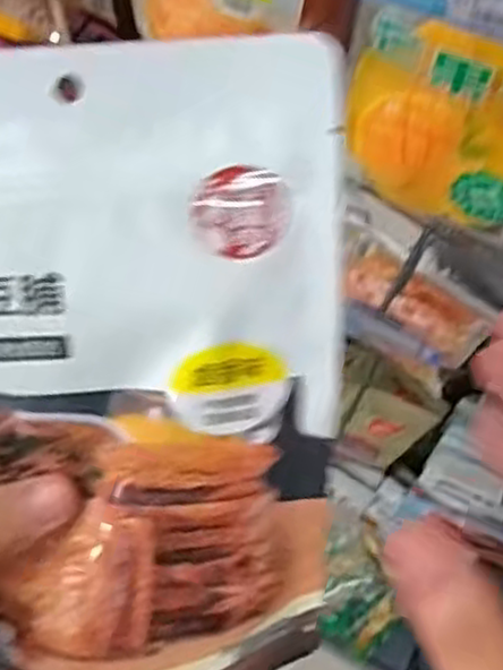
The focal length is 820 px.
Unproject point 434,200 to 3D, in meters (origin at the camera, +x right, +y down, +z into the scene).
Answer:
(0.117, -0.087, 0.527)

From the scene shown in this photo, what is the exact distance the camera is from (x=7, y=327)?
0.254 meters

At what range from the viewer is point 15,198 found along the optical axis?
0.242 meters

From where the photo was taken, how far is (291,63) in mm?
233

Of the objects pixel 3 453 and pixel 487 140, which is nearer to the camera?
pixel 3 453

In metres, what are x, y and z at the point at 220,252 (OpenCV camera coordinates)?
(-0.010, -0.025, 0.247)

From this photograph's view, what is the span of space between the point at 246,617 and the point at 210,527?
0.041m

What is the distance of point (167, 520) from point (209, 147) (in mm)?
122

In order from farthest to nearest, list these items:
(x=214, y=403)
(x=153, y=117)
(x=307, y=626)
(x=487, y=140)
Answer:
(x=487, y=140), (x=307, y=626), (x=214, y=403), (x=153, y=117)

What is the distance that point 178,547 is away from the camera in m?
0.277

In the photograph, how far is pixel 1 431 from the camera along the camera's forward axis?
0.896 ft

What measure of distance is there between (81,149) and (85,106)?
0.012 meters

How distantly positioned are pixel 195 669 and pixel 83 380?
118mm

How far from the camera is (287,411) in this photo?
0.887 feet

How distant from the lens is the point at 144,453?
0.869 feet

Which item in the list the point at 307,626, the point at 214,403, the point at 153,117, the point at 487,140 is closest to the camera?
the point at 153,117

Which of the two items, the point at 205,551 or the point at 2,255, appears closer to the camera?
the point at 2,255

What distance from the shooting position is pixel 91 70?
0.234 m

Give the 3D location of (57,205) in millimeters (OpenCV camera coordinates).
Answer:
(-58, -39, 242)

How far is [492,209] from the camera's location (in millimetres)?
512

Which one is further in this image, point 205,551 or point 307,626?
point 307,626

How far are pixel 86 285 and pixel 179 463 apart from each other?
0.213ft

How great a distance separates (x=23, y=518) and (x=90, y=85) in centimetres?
14.1
